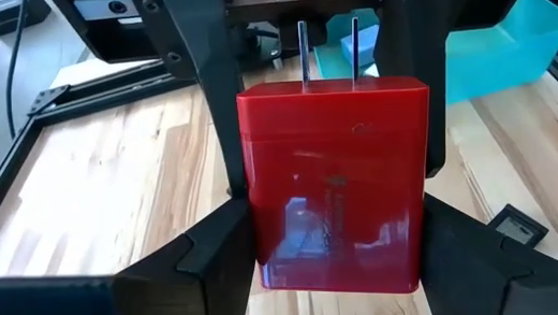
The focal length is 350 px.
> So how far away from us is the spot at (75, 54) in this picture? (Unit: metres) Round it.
About 2.73 m
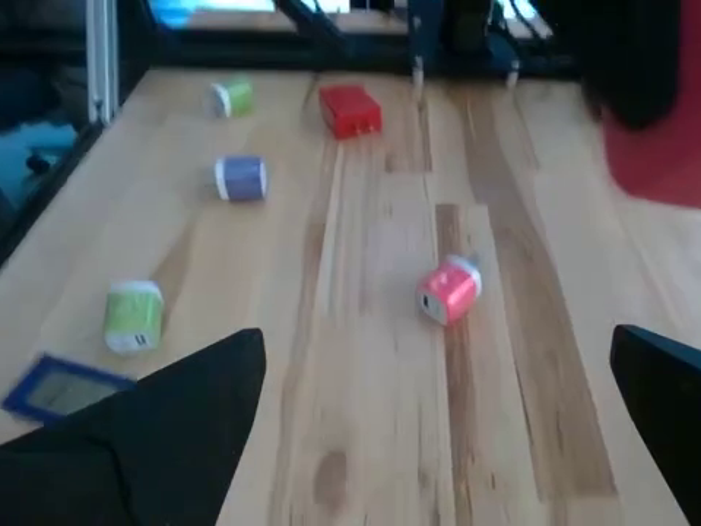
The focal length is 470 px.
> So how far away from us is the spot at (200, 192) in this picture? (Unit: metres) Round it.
About 0.42 m
